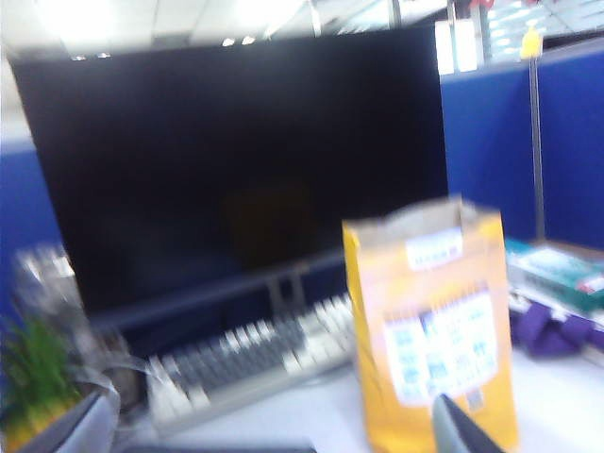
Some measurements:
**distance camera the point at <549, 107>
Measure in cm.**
Around 94.8 cm

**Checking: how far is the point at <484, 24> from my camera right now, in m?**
Around 2.474 m

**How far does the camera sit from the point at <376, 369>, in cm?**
Around 42.1 cm

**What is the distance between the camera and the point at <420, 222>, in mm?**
Around 492 mm

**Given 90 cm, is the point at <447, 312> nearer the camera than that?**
Yes

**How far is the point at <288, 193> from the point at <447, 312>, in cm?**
Around 32.7 cm

